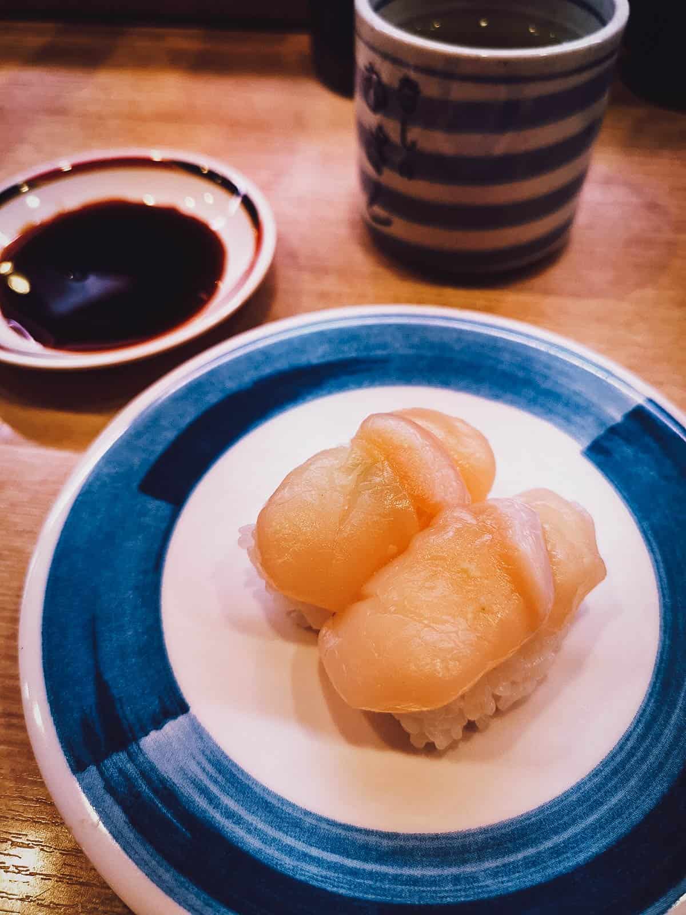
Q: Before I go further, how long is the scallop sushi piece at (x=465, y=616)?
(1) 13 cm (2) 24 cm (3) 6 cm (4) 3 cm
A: 3
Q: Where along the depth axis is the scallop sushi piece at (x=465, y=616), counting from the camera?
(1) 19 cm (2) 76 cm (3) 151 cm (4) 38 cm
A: 1
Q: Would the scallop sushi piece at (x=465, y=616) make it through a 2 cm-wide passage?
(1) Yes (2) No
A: 2
